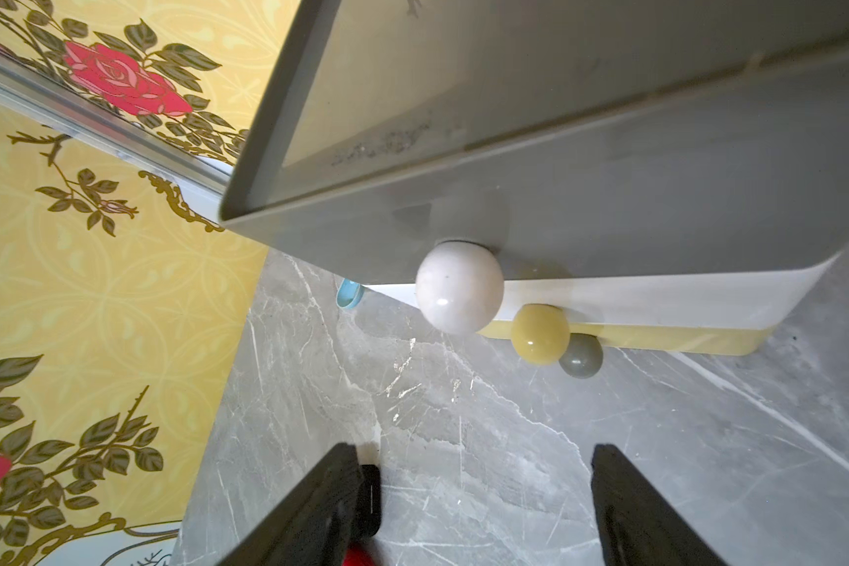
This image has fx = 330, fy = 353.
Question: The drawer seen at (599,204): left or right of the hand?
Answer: Right.

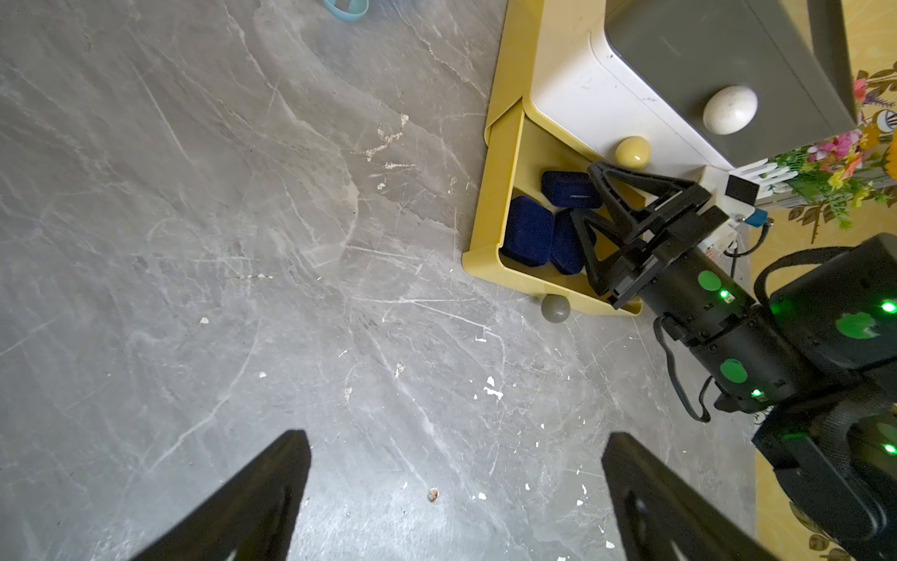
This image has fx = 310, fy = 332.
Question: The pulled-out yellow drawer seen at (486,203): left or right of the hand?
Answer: Right.

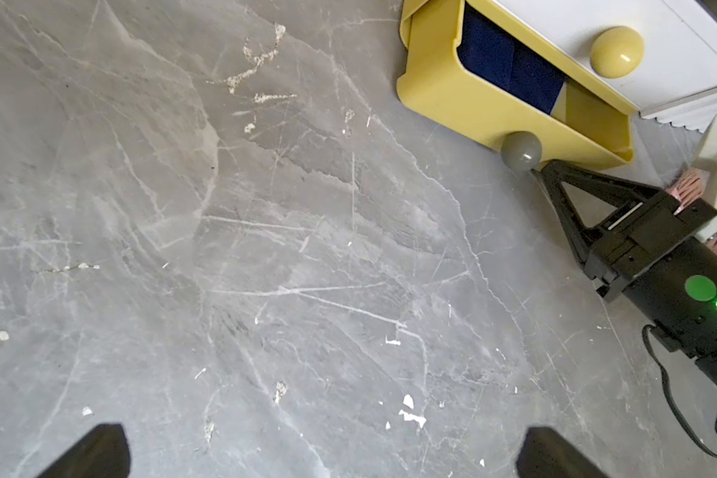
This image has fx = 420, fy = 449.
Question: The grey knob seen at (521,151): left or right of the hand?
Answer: Right.

